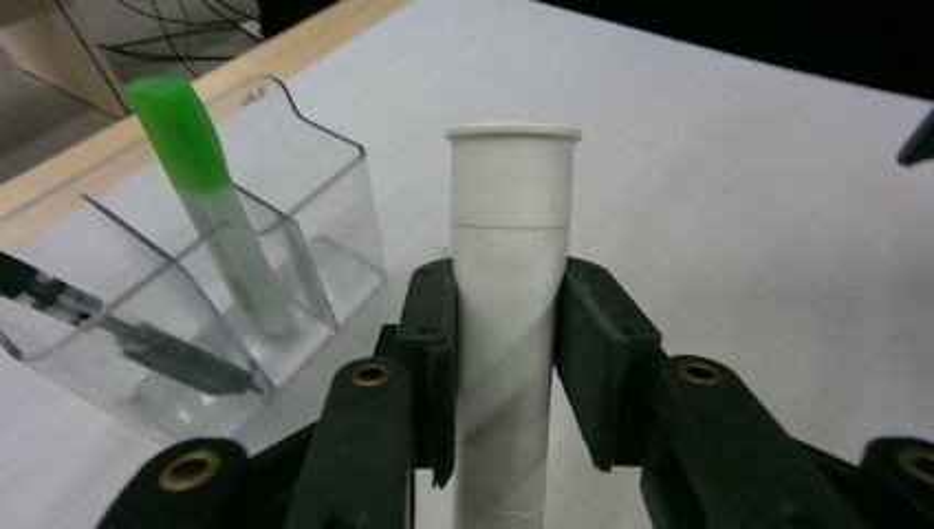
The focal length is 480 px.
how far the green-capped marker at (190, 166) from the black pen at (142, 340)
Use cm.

6.8

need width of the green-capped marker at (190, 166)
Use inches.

0.8

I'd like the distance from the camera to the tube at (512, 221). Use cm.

8.0

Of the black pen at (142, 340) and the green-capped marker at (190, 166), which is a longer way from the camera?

green-capped marker

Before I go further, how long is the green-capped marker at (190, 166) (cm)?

10.9

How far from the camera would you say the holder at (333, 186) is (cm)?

18.8

